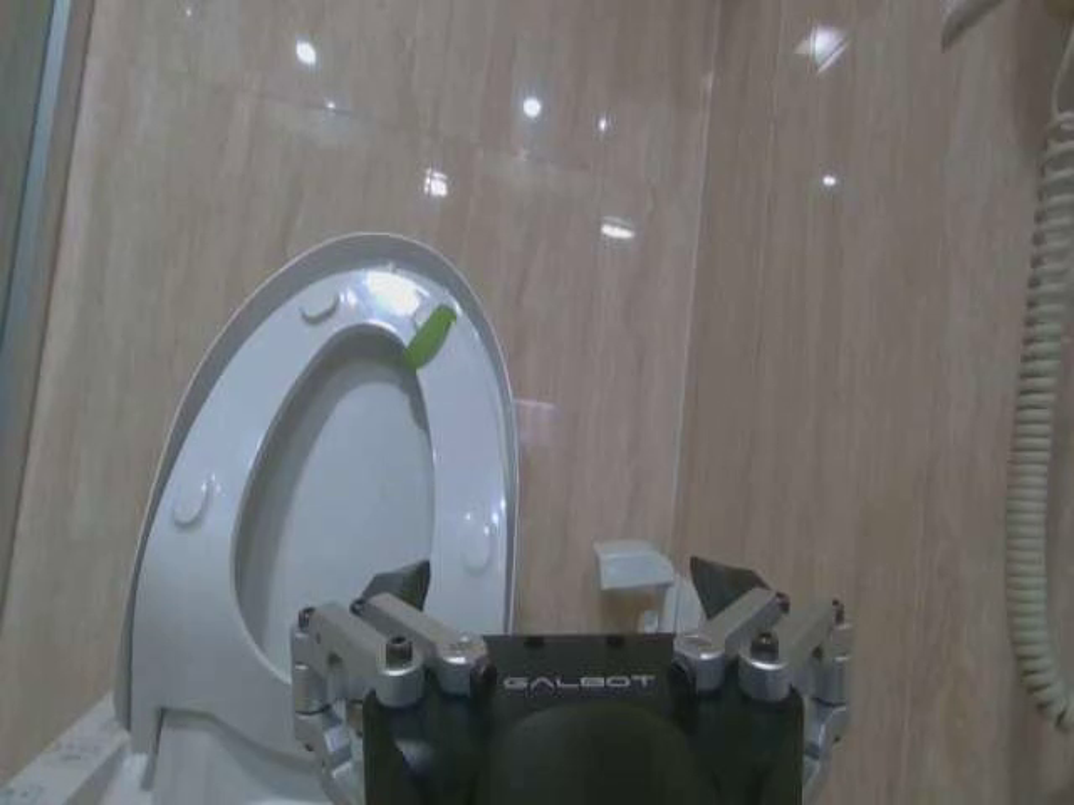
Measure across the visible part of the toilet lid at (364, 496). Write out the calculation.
True size ≈ 37.5 cm
Edges: (152, 488), (516, 502)
Apparent size = sqrt((516 - 152)^2 + (502 - 488)^2) = 364 px
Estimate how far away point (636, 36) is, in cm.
99.2
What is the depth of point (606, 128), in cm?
96.5
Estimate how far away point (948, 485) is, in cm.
39.9
